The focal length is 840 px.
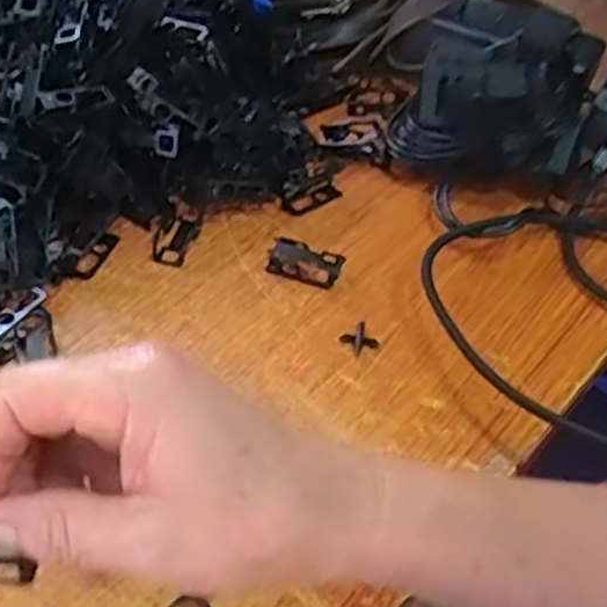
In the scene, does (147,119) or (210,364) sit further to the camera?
(147,119)

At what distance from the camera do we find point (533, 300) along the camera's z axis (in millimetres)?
472

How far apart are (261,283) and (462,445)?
5.47 inches

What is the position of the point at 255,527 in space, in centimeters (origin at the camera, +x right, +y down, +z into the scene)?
(-1.4, 6.5, 24.0)

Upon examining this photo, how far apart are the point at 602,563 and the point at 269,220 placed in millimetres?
274

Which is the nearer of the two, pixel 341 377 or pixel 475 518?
pixel 475 518

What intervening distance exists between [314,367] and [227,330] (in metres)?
0.05

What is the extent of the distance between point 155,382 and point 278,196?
269 mm

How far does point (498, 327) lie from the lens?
1.475 ft

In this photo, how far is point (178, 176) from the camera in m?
0.49

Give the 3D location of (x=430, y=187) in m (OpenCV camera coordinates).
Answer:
(0.078, -0.072, 0.529)

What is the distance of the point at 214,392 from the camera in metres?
0.25

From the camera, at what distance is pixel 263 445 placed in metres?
0.25

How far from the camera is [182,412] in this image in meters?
0.24

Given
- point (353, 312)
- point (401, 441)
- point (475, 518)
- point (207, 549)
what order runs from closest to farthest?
point (207, 549) → point (475, 518) → point (401, 441) → point (353, 312)

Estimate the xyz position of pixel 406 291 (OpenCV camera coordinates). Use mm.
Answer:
(55, -6, 459)

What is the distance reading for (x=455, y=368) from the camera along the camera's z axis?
42.1 centimetres

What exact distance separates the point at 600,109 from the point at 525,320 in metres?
0.15

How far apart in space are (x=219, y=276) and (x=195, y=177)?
6.7cm

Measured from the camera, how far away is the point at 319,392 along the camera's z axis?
16.02 inches

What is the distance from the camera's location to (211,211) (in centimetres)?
49.2

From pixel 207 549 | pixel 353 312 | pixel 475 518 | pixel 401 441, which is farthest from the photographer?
pixel 353 312

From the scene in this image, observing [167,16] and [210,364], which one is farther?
[167,16]
